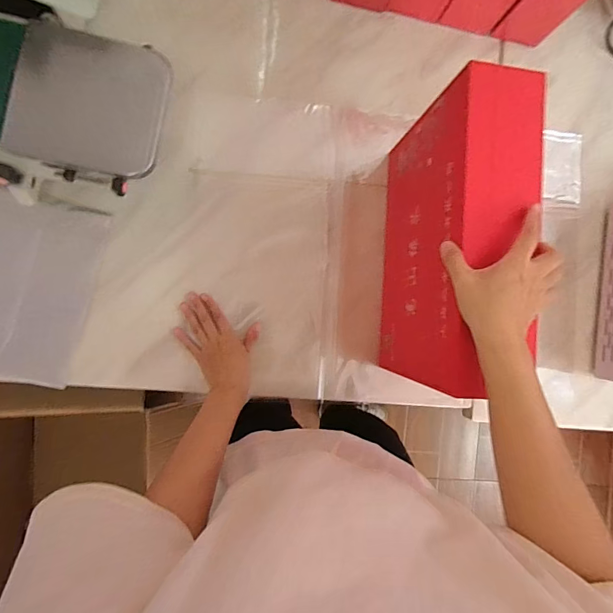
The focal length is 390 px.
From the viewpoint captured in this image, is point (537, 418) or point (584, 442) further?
point (584, 442)

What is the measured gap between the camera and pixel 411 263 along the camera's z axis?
0.53 meters

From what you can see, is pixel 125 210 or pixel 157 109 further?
pixel 125 210

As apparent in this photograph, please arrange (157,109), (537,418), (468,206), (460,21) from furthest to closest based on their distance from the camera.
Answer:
(460,21) > (157,109) > (468,206) > (537,418)

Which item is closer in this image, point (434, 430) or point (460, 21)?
point (460, 21)

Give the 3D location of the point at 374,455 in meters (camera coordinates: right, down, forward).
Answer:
(0.083, 0.182, 0.473)

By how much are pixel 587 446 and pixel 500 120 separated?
161.6cm

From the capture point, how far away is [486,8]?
0.76m

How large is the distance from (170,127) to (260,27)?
211mm

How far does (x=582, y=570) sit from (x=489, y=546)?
4.16 inches

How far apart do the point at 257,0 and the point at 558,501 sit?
74.5 cm

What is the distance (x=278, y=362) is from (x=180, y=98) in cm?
43.5

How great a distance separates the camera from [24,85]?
427 millimetres

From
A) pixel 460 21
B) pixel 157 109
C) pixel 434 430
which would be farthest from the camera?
pixel 434 430

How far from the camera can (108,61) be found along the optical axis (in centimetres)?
45.2

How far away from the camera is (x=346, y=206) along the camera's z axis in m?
0.64

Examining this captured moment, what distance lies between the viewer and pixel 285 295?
63.1 cm

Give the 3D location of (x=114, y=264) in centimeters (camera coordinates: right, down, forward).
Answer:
(-28.5, -6.3, 57.6)

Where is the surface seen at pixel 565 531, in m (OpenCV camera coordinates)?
(0.210, 0.183, 0.315)

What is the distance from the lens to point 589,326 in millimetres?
693

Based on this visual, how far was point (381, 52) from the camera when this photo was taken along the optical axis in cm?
64.3

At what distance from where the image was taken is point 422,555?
0.871 feet

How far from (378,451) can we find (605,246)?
56.8 cm
